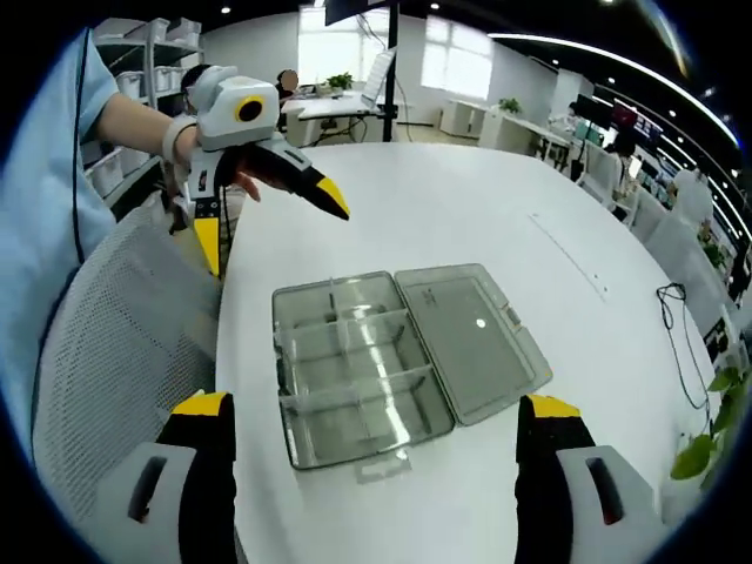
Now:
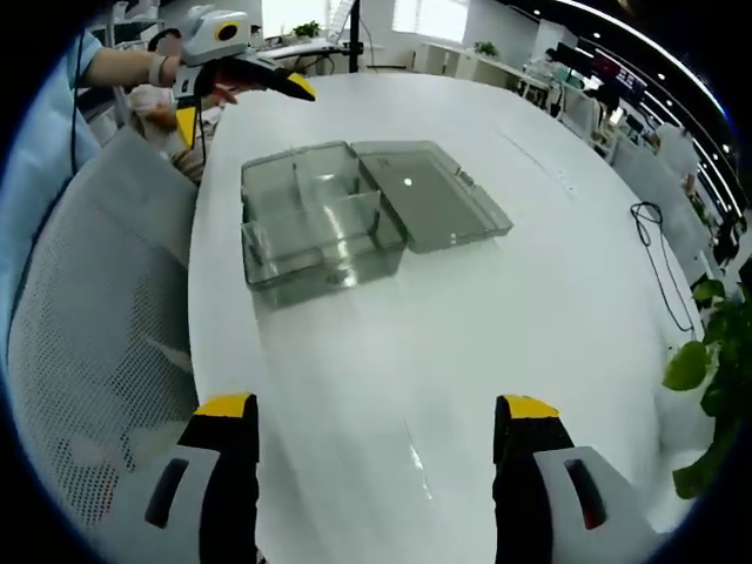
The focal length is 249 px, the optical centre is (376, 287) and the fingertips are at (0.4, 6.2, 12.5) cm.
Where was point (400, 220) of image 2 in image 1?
[448, 397]
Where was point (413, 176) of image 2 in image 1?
[459, 316]
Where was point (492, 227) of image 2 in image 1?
[535, 376]
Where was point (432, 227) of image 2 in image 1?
[479, 385]
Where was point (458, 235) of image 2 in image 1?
[504, 403]
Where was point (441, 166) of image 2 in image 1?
[487, 297]
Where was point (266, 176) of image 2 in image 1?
[300, 307]
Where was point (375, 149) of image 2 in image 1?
[419, 279]
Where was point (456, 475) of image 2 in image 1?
out of view
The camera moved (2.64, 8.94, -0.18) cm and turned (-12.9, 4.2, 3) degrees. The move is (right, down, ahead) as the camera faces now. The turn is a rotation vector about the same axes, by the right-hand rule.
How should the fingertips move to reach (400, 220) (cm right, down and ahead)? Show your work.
In image 1: (448, 397)
Lens distortion: too large to triangulate
Depth ~ 17.9 cm
Right of the camera ~ 1.7 cm
Down from the camera ~ -5.0 cm
Offset = (right, down, depth) - fingertips = (1.7, -5.0, 17.9) - (0.4, 6.2, 12.5) = (1.3, -11.2, 5.4) cm
Between the fingers? no
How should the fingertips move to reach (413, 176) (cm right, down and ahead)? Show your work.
In image 1: (459, 316)
Lens distortion: too large to triangulate
Depth ~ 24.3 cm
Right of the camera ~ 3.8 cm
Down from the camera ~ -11.7 cm
Offset = (right, down, depth) - fingertips = (3.8, -11.7, 24.3) - (0.4, 6.2, 12.5) = (3.4, -17.9, 11.8) cm
Between the fingers? no
